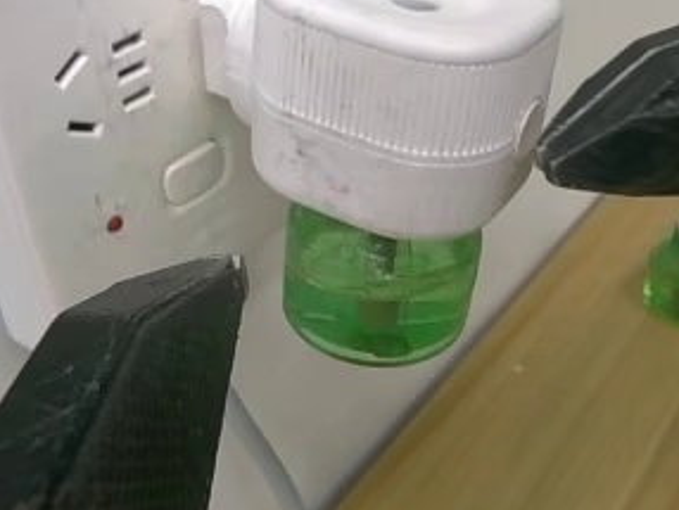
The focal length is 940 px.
Is the point at (22, 444) less than 5.2 inches away from where the picture was taken? Return a boolean. true
How far off is the point at (312, 250) from whoever took this picture? (in inches) A rough figure will do. 8
Depth estimate for the point at (419, 81), please. (in inches) A rough figure will do. 6
What distance is the point at (169, 162) from the camera at? (in inches) A rough figure will do. 8
